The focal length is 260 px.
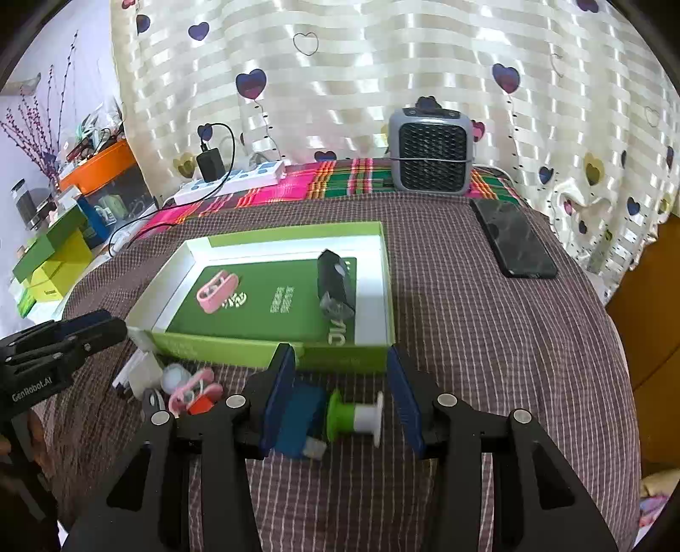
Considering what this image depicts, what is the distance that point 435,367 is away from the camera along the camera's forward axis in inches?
6.76

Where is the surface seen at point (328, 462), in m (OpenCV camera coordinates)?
(-0.006, 0.111, 0.136)

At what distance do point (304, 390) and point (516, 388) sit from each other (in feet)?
0.50

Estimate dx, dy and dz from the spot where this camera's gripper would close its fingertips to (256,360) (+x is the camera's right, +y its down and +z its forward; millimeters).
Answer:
(-60, 18, 47)

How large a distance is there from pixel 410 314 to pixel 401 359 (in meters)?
0.11

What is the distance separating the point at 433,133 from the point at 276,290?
27.2 centimetres

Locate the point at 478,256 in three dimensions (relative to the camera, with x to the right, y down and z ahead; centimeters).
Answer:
(14.9, -3.0, 24.9)

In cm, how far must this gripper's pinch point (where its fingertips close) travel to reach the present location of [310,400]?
5.0

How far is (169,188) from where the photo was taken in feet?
1.79

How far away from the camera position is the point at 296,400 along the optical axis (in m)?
0.16

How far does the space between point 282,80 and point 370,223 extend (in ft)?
1.21

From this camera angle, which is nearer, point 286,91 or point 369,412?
point 369,412

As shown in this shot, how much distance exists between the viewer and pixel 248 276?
26.8 cm

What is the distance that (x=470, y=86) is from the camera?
13.28 inches

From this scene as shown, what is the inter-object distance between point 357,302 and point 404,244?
3.90 inches

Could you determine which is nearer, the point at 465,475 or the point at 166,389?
the point at 465,475

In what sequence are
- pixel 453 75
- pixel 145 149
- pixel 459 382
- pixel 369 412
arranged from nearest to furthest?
pixel 369 412 < pixel 459 382 < pixel 453 75 < pixel 145 149

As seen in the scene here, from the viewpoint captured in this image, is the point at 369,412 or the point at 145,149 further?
the point at 145,149

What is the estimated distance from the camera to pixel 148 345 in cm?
18.9

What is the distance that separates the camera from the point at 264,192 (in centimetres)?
42.8

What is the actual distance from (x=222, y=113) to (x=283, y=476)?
0.62 meters

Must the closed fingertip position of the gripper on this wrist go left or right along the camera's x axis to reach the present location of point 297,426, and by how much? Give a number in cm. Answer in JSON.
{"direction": "left", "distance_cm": 2.7}

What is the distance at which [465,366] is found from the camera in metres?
0.17

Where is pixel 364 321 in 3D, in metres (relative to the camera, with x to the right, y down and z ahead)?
(0.021, 0.029, 0.209)

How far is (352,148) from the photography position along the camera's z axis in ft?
1.59

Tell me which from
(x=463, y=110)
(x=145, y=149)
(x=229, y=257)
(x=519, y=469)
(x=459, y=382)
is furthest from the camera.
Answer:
(x=145, y=149)

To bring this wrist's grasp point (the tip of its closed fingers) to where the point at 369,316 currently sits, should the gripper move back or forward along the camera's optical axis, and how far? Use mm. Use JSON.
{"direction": "forward", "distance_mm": 83}
